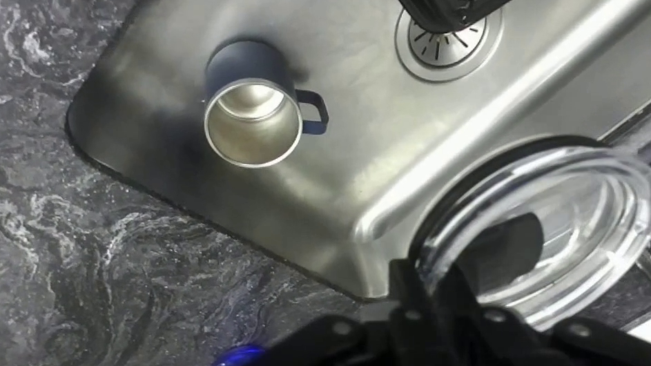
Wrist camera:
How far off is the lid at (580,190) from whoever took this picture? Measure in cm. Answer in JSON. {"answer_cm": 17.9}
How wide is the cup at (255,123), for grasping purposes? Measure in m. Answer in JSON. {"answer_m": 0.097}
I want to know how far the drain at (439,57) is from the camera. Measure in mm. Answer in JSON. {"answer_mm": 557}
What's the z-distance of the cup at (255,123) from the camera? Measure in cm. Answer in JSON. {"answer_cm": 50.9}
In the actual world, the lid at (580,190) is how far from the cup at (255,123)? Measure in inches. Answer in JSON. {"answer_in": 15.1}
